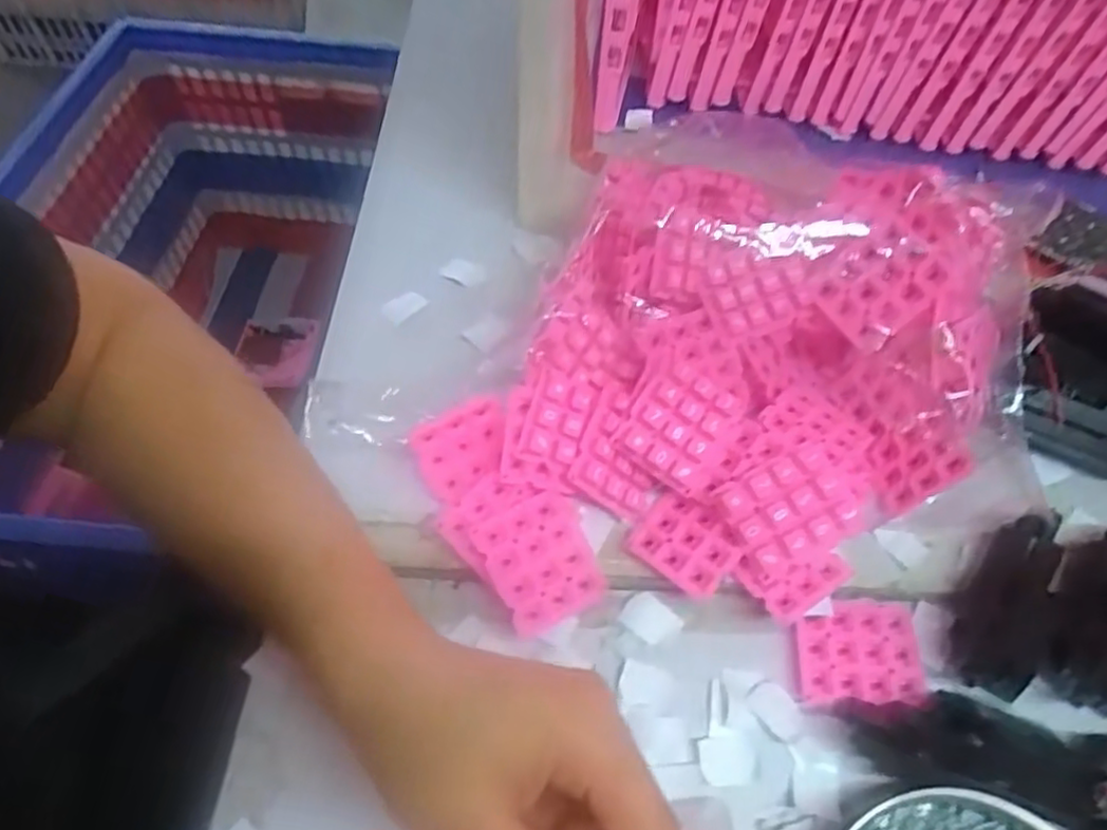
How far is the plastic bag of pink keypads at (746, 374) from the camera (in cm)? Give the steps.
Edges: (423, 423), (985, 419)
True size ≈ 29.7 cm
Apparent size = √((985 - 423)² + (423 - 419)²) = 562 px
Focal length ≈ 720 px
Depth = focal length · true size / apparent size = 720 · 29.7 / 562 = 38.0 cm
